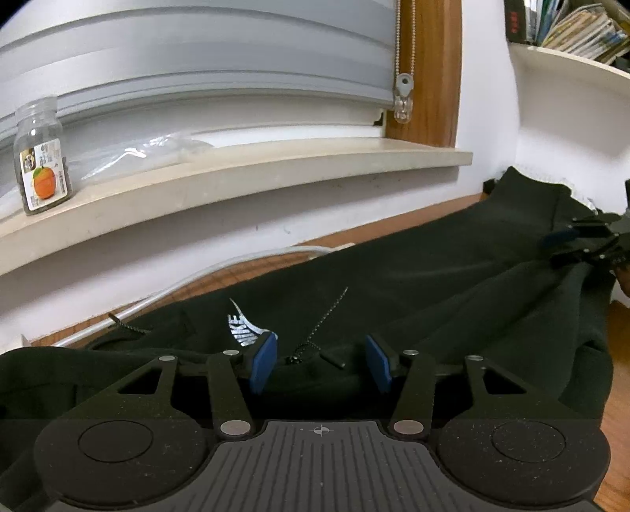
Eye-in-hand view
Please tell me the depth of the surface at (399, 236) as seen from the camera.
The camera sees the surface at (399, 236) at a depth of 35.4 cm.

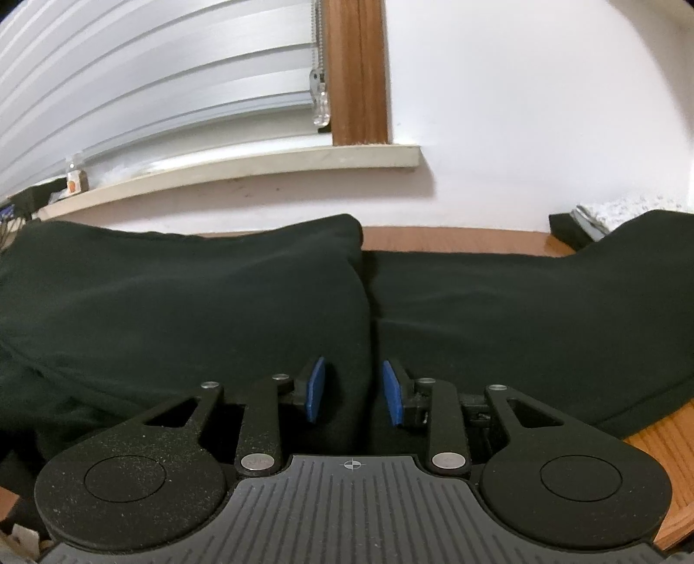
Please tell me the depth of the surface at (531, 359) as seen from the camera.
The camera sees the surface at (531, 359) at a depth of 16.8 cm.

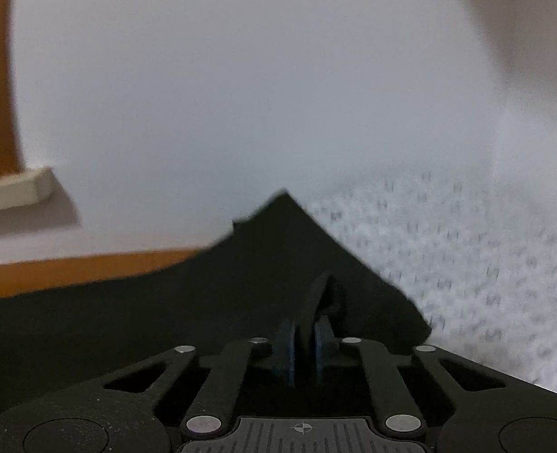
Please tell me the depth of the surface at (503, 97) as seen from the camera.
The camera sees the surface at (503, 97) at a depth of 33.5 cm.

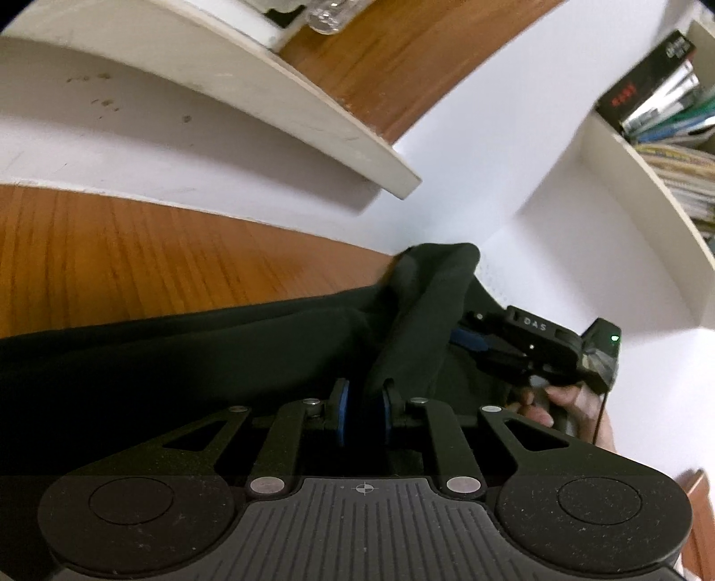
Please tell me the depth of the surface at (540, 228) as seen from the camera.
The camera sees the surface at (540, 228) at a depth of 69.2 cm.

